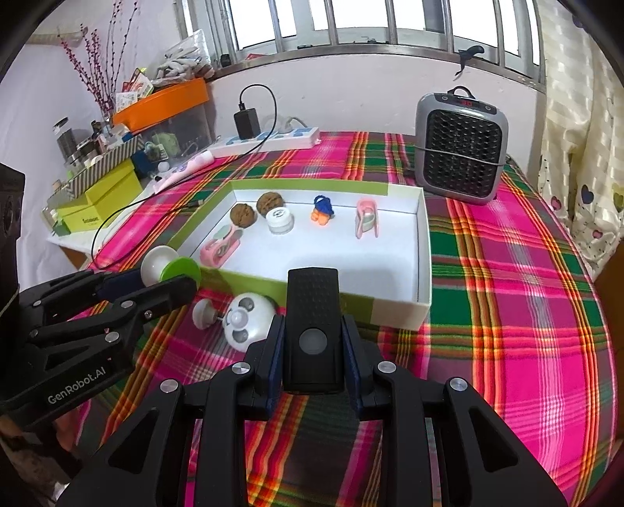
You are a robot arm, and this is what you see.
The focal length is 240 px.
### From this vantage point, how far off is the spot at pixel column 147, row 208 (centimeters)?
36.9

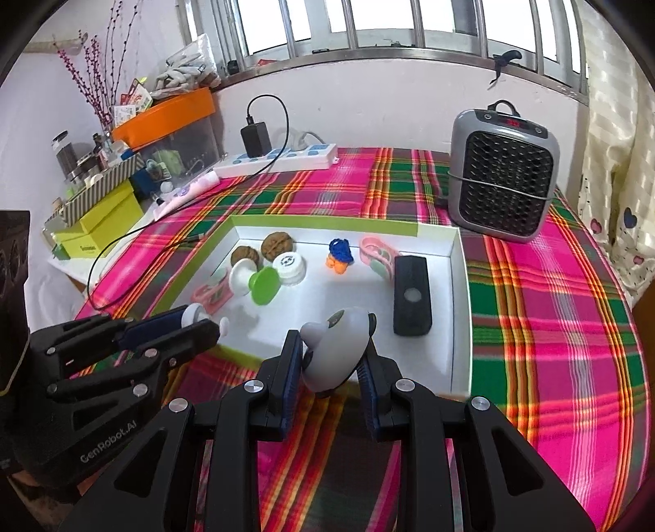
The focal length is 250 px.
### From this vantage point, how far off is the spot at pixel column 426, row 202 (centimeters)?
29.3

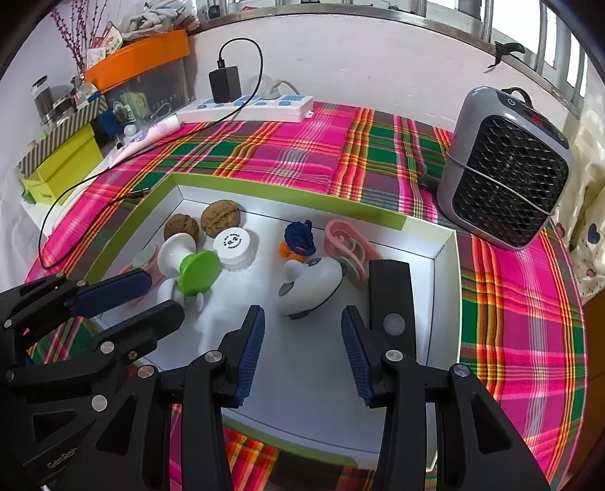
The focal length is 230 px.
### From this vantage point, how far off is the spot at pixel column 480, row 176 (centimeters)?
13.2

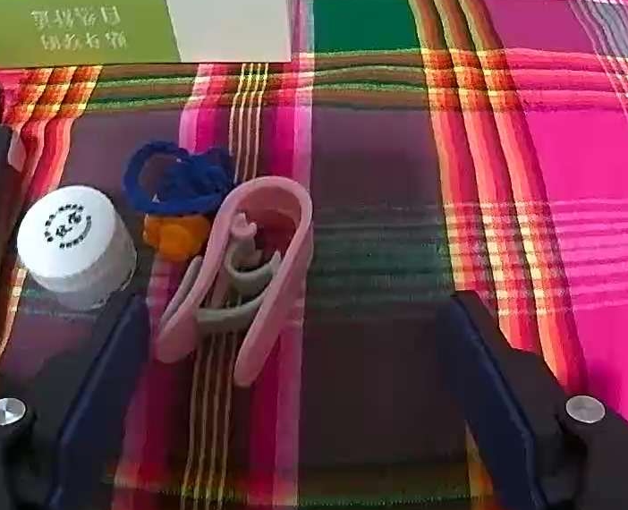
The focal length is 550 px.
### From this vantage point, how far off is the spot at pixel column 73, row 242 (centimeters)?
12.0

